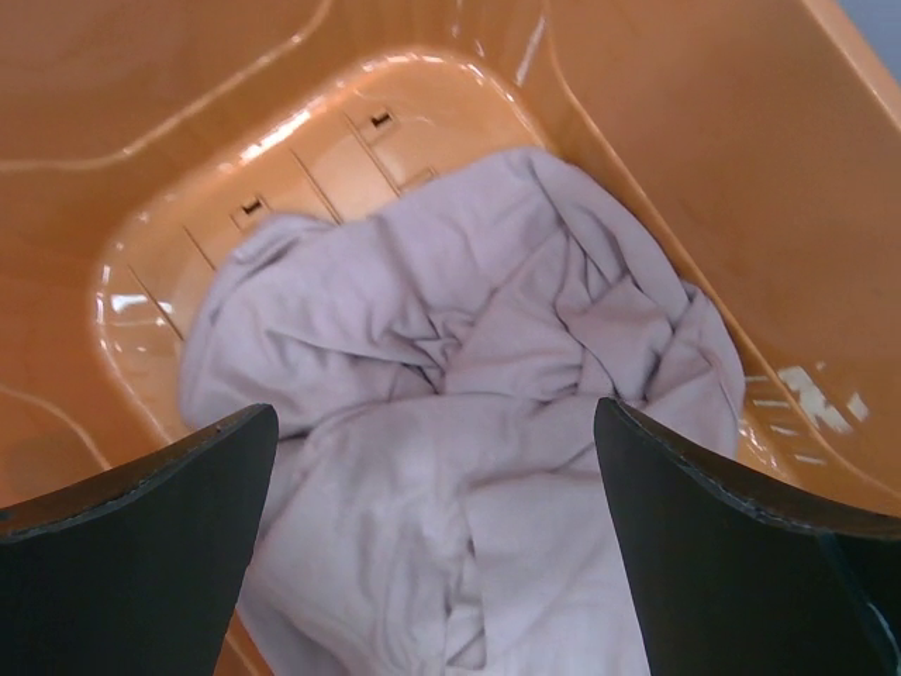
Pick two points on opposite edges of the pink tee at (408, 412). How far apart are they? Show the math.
Actual size ≈ 24.6 cm
Edge pixels: (182, 412), (739, 412)
Apparent size = 739 − 182 = 557 px
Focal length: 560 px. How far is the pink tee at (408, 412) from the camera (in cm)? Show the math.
Distance from the camera = focal length × actual size ÷ apparent size = 560 × 24.6 ÷ 557 = 24.7 cm
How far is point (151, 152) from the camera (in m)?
0.243
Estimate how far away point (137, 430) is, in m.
0.247
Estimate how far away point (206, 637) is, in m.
0.107
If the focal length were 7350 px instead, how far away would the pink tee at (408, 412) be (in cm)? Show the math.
Distance from the camera = focal length × actual size ÷ apparent size = 7350 × 24.6 ÷ 557 = 324.6 cm
